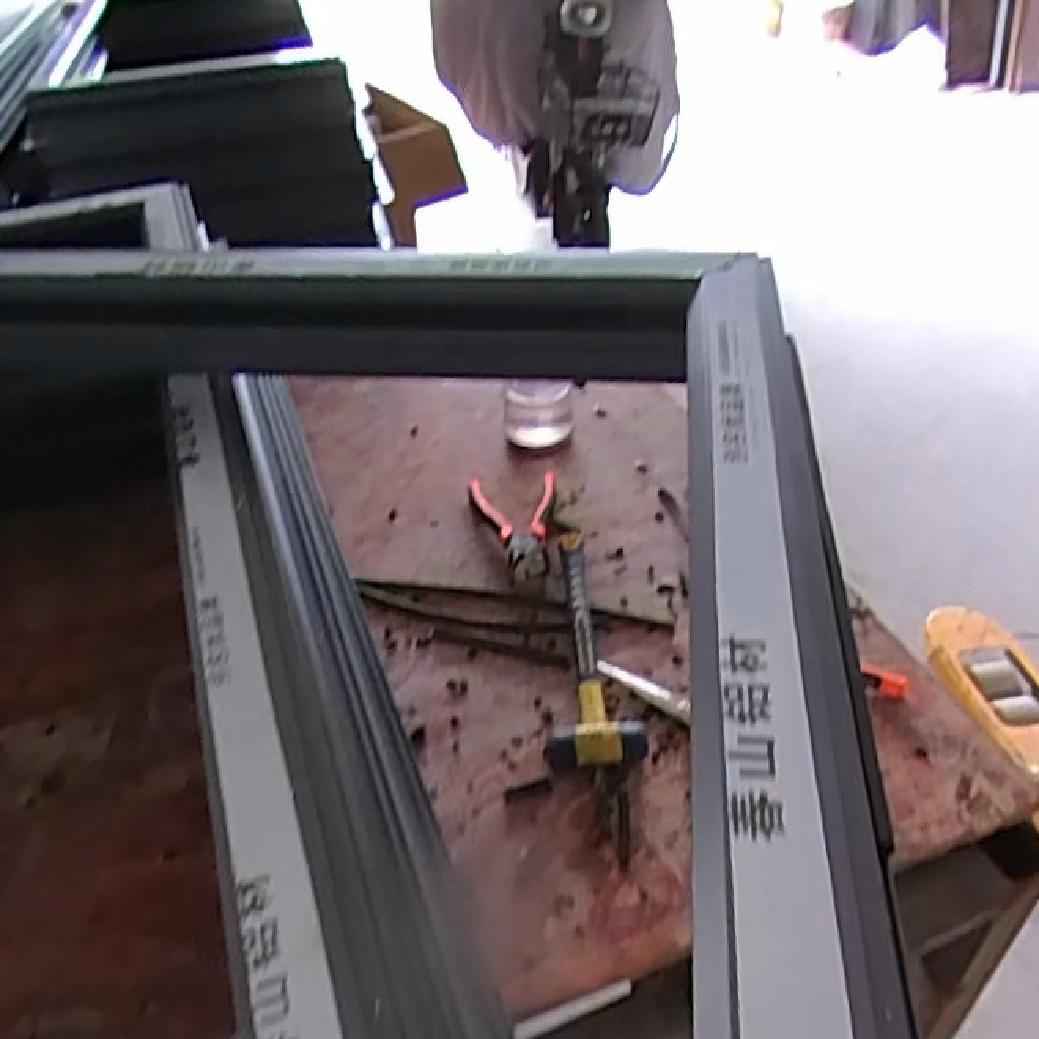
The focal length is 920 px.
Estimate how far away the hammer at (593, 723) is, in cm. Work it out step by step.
Edges: (575, 533), (575, 769)
Real span across the line of sight ≈ 21.0 cm
Apparent span = 769 − 533 = 236 px
Depth = focal length × real span ÷ apparent span = 920 × 21.0 ÷ 236 = 81.9 cm
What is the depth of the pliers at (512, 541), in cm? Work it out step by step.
Edges: (546, 472), (546, 575)
Real span across the line of sight ≈ 10.7 cm
Apparent span = 575 − 472 = 103 px
Depth = focal length × real span ÷ apparent span = 920 × 10.7 ÷ 103 = 95.6 cm
